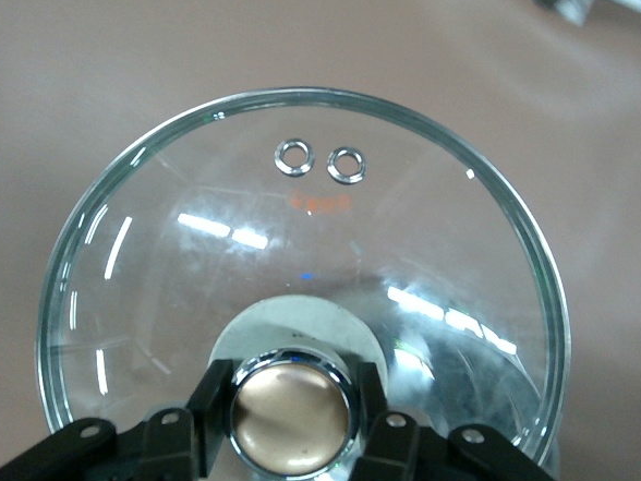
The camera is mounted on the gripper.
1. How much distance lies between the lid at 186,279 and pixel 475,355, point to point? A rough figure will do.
15 cm
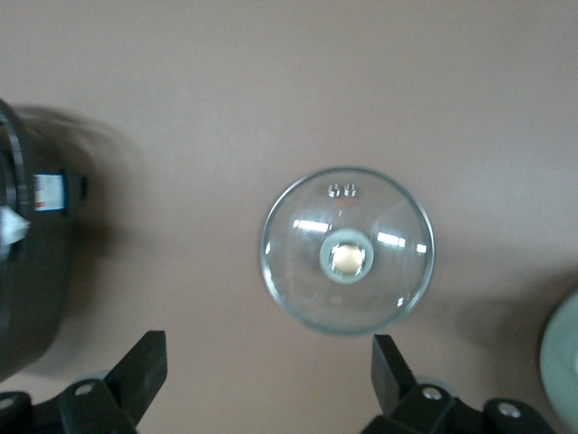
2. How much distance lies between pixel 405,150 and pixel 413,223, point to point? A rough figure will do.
10 cm
